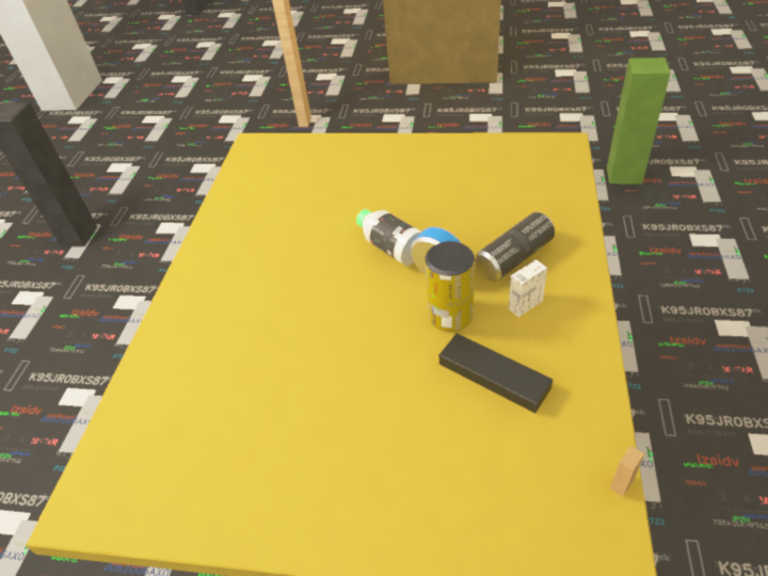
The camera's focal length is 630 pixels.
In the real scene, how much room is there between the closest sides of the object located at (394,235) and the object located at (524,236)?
0.085 metres.
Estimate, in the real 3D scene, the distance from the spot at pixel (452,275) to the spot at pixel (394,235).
0.188 metres.
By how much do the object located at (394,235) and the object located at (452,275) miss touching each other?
0.087 metres.
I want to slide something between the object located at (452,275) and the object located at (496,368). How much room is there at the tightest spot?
0.018 metres.
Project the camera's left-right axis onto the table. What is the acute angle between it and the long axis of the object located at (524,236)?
41°.
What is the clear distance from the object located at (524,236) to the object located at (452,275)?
0.056 metres.
